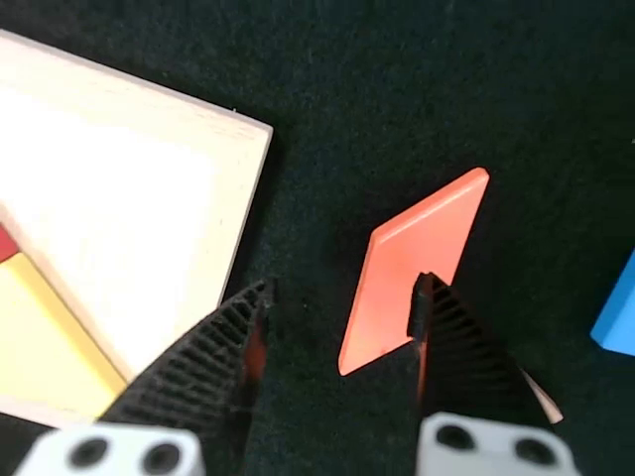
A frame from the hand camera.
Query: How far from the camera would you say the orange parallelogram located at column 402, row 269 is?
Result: 13.6 centimetres from the camera.
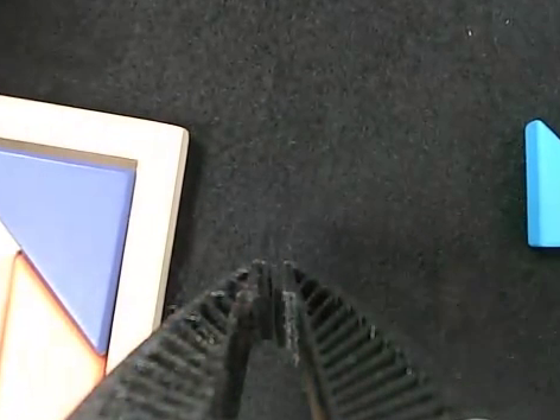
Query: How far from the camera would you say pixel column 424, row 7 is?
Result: 14.9 centimetres from the camera.
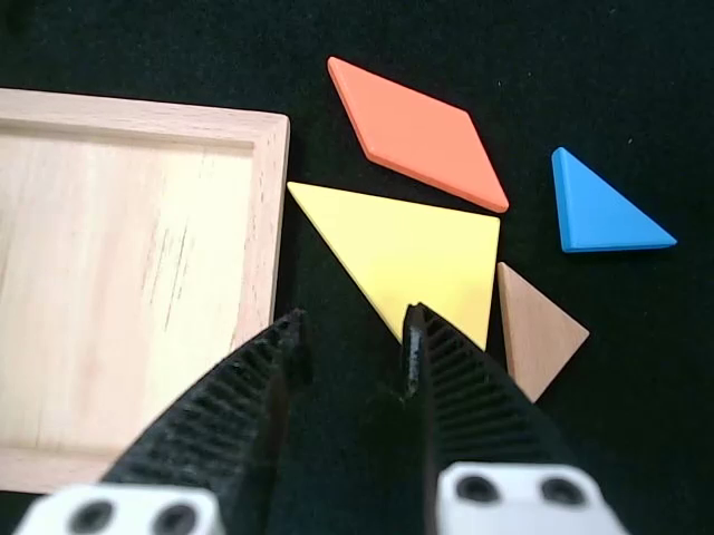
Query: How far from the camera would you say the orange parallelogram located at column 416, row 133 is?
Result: 16.7 centimetres from the camera.
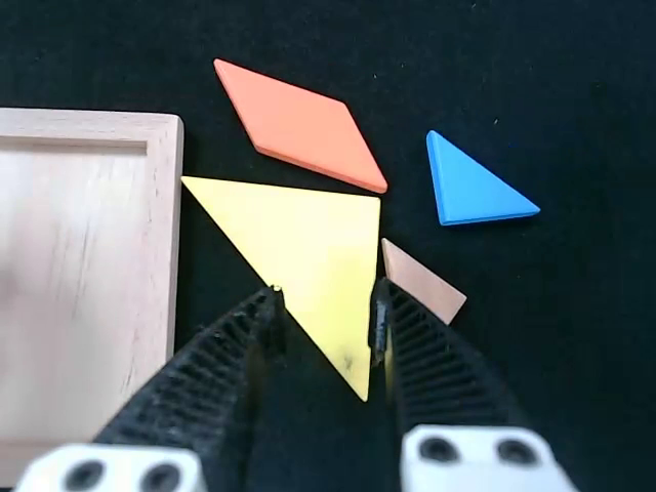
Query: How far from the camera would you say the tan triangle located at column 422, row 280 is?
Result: 16.0 centimetres from the camera.
